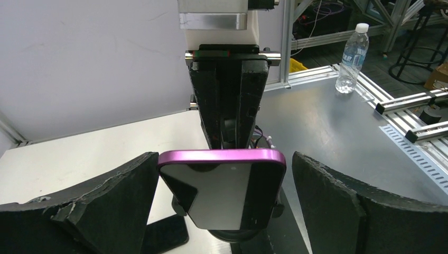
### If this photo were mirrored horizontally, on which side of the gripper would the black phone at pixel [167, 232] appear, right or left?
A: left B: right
B

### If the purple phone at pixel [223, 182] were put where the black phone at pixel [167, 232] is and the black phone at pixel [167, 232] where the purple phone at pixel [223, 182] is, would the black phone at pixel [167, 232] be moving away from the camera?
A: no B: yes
A

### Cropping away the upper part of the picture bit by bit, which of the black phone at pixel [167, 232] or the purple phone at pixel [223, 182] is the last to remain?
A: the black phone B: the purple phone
A

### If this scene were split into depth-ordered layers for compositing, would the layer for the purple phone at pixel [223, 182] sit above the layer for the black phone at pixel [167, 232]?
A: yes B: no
A

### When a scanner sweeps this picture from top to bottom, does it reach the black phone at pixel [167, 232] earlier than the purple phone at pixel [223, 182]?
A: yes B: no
B

